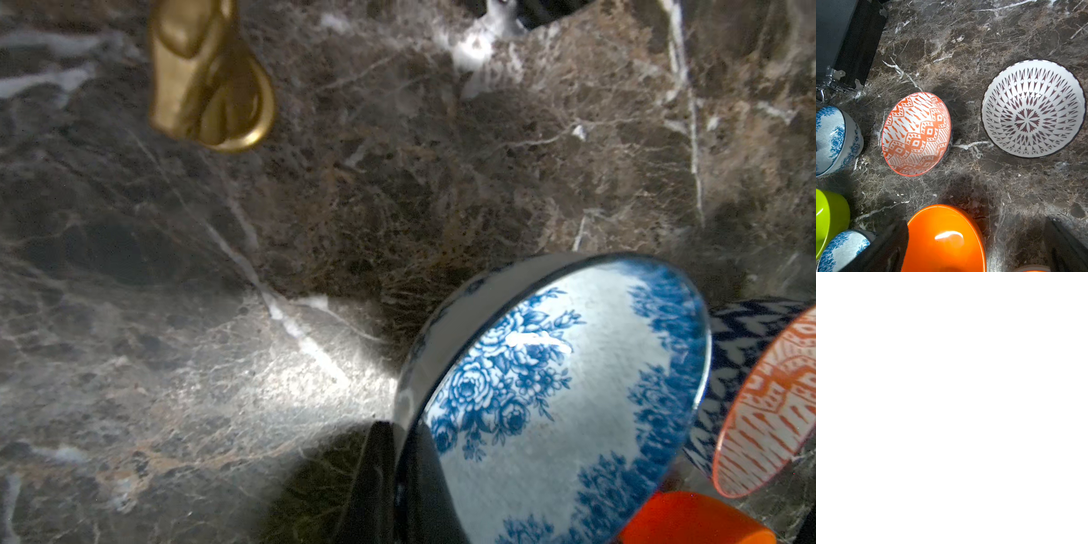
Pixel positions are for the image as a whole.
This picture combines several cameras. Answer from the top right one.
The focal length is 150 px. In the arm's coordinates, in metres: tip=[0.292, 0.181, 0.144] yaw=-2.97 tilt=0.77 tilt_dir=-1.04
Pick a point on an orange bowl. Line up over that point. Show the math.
Orange bowl: pixel (947, 240)
Spot straight below the gripper: (1004, 200)
Error right in the image ≈ -0.081 m
Error up in the image ≈ -0.051 m
Image right, in the arm's axes = (cos(yaw), sin(yaw)) = (cos(-2.97), sin(-2.97)) = (-0.985, -0.171)
Image up, in the arm's axes = (-sin(yaw), cos(yaw)) = (0.171, -0.985)
Move = error right × image right + error up × image up = -0.081 × (-0.985, -0.171) + (-0.051) × (0.171, -0.985) = (0.071, 0.064) m
Goal = tip + move = (0.292, 0.181) + (0.071, 0.064) = (0.363, 0.245) m
Distance to move = √(0.071² + 0.064²) = 0.096 m
Already lined up (within 0.02 m)? 0.096 ≥ 0.02, so no
